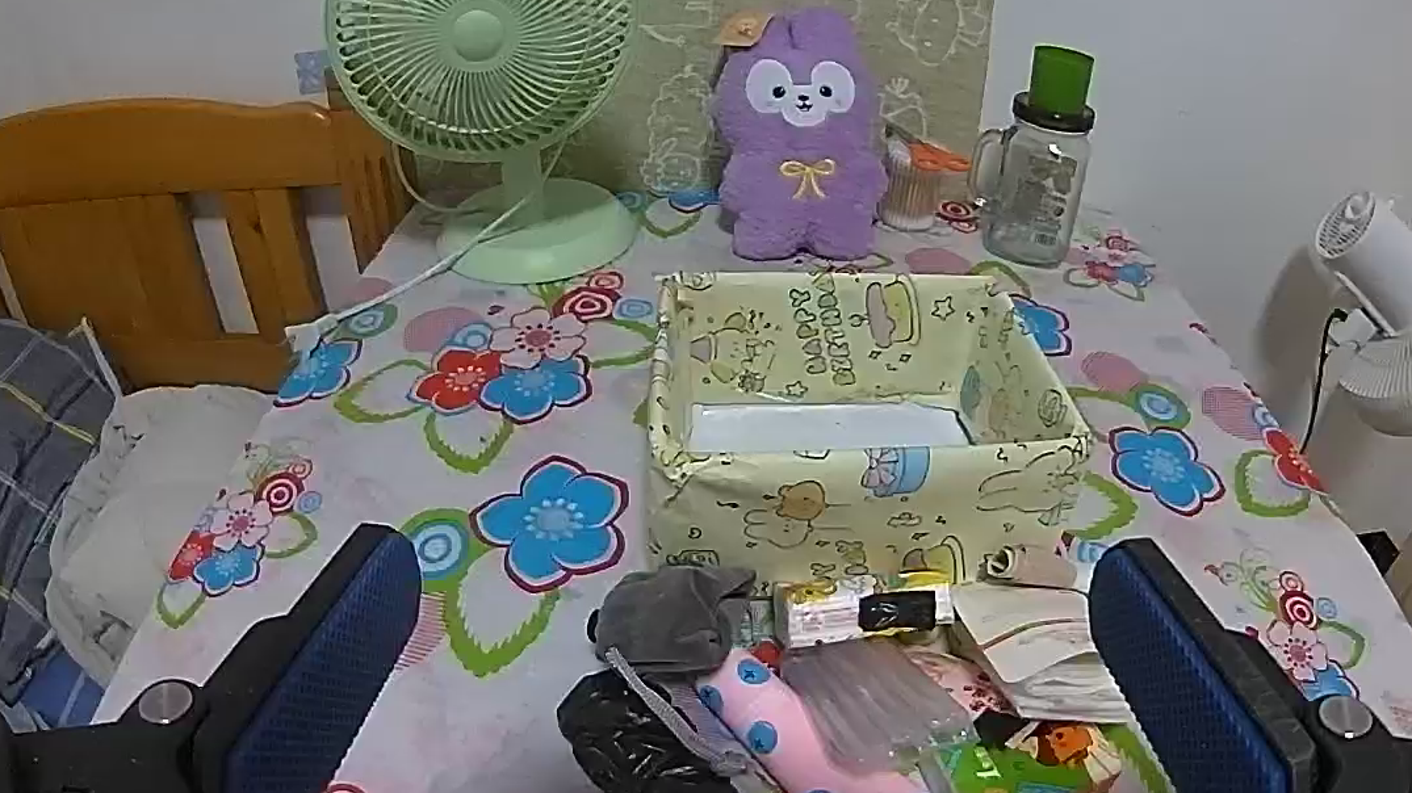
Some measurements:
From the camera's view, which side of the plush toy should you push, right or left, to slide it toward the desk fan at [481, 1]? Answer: right
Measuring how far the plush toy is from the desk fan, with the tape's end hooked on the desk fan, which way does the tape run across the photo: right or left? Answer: right
